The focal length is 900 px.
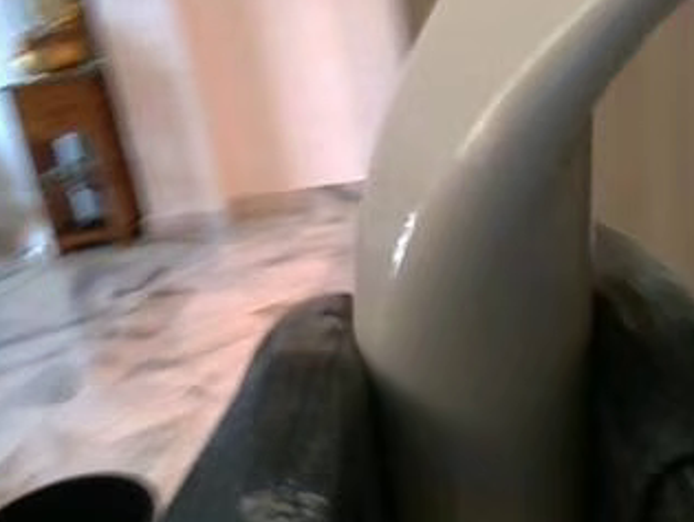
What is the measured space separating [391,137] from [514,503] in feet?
0.11

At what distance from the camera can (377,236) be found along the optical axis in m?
0.07

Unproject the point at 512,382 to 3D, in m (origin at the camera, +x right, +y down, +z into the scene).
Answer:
(0.013, 0.010, 0.070)

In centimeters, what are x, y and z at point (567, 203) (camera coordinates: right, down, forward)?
(1.6, -0.4, 6.5)

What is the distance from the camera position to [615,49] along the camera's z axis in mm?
60

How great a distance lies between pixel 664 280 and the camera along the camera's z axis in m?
0.08

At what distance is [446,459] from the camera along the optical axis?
2.91 inches

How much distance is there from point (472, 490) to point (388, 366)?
0.01 meters

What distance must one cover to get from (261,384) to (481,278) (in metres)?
0.02

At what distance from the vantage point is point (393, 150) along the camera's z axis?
74mm

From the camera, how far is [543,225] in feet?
0.21

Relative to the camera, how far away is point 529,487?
76mm

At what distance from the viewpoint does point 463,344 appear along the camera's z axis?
6.8cm

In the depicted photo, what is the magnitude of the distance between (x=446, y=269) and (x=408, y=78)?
20 mm

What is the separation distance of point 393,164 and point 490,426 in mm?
23

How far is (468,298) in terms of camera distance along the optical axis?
0.07m

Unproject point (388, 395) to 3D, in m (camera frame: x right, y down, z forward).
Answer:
(0.004, 0.011, 0.073)
